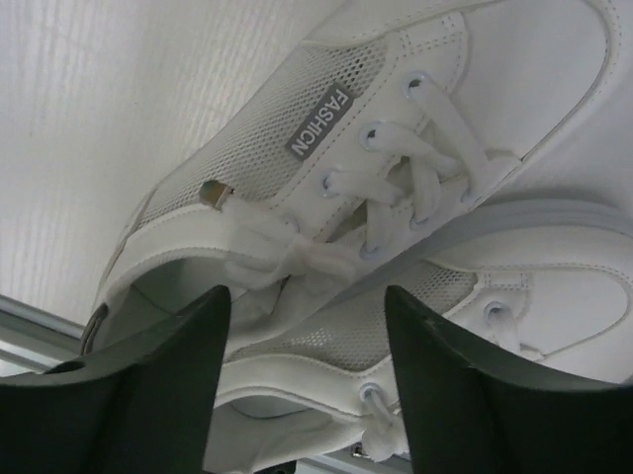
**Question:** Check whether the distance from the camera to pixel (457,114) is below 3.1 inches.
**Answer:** Nope.

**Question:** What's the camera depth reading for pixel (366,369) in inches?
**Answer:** Close to 6 inches.

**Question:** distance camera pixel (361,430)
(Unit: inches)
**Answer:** Around 6 inches.

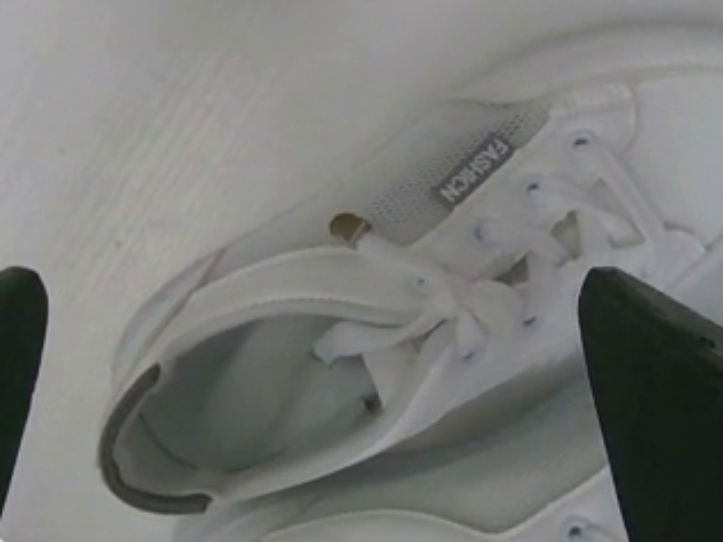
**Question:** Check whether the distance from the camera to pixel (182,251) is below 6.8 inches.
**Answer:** Nope.

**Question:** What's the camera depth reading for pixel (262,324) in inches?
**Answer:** Close to 11 inches.

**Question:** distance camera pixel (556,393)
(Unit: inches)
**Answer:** Around 12 inches.

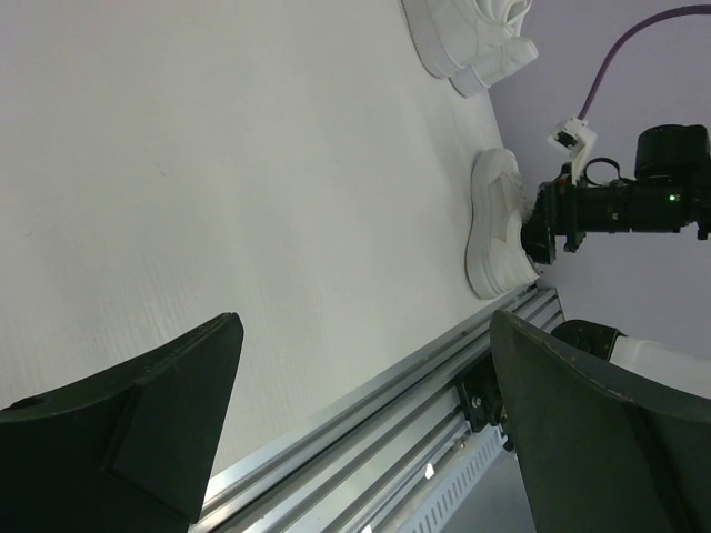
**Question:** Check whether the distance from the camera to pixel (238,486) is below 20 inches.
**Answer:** Yep.

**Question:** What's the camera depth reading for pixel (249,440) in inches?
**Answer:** Close to 12 inches.

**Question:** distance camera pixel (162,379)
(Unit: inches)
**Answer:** Around 4 inches.

